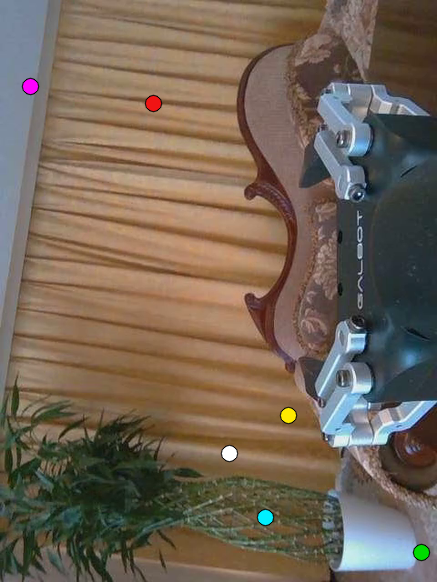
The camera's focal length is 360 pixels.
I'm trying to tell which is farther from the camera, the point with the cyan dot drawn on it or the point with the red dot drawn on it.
the point with the red dot drawn on it
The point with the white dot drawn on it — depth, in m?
approx. 2.37 m
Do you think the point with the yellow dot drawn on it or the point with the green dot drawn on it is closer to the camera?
the point with the green dot drawn on it
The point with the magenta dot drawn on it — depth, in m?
approx. 2.08 m
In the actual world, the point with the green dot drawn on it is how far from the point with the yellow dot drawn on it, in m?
approx. 0.98 m
